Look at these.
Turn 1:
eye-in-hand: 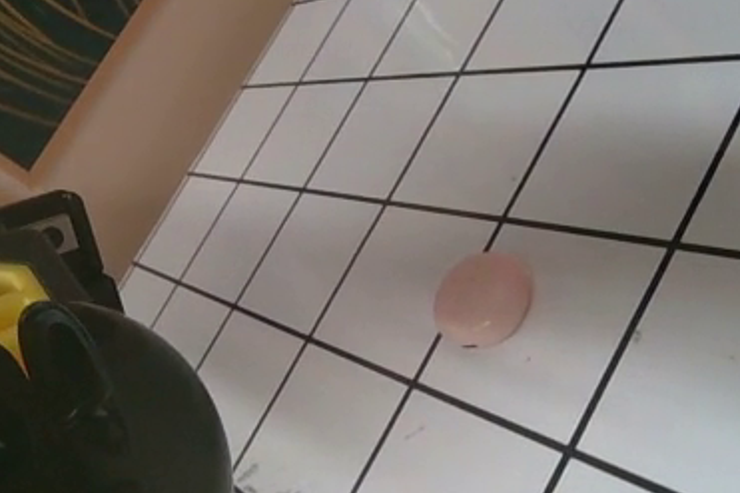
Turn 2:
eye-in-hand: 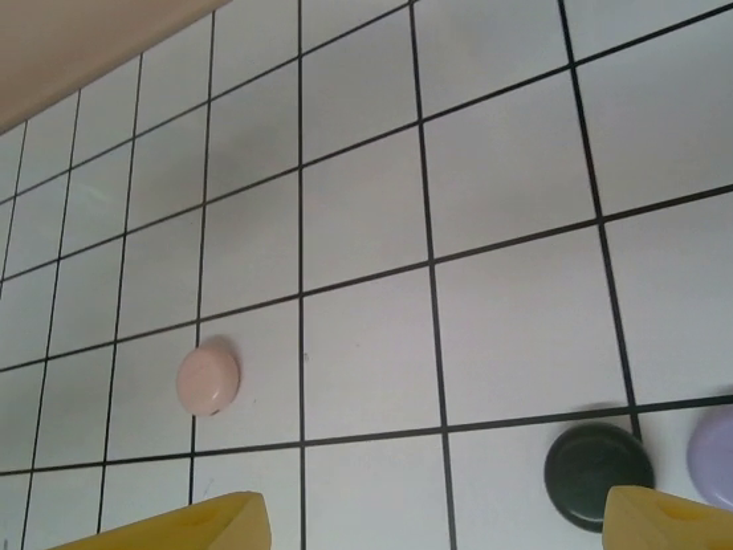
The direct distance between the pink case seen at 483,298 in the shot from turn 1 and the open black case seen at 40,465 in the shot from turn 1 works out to 29.6 cm.
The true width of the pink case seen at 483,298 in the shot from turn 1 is 4.9 cm.
